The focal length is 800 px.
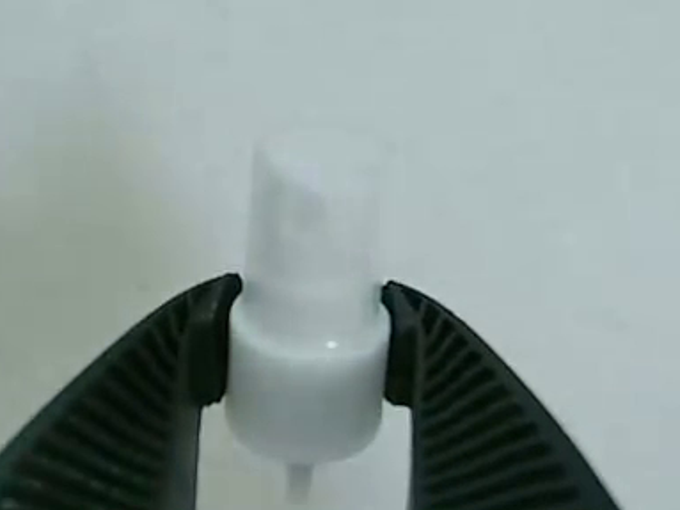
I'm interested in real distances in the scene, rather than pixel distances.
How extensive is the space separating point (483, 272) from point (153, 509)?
12.4 cm

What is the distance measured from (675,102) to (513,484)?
5.27 inches

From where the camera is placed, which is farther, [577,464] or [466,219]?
[466,219]

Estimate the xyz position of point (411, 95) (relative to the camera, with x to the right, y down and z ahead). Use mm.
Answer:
(17, -39, 193)

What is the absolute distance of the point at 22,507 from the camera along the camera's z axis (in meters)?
0.085

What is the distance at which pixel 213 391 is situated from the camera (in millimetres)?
120

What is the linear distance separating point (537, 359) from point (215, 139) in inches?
3.81

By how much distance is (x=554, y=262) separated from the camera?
0.199 metres

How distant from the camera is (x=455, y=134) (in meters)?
0.194

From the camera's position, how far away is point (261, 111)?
7.59 inches

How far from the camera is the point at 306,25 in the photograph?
0.190 metres

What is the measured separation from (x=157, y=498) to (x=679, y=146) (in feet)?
0.511

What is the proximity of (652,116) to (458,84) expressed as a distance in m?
0.048

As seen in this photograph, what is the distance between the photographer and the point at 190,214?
0.640 ft

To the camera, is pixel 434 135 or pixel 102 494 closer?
pixel 102 494

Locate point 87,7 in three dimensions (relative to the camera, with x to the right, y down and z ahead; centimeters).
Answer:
(-6.0, -5.8, 18.7)

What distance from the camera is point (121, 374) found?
0.106m

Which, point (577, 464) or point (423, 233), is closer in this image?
point (577, 464)

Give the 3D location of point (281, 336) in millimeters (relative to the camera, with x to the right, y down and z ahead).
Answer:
(-9, 13, 123)

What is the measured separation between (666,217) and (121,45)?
0.139m

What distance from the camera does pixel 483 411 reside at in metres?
0.103
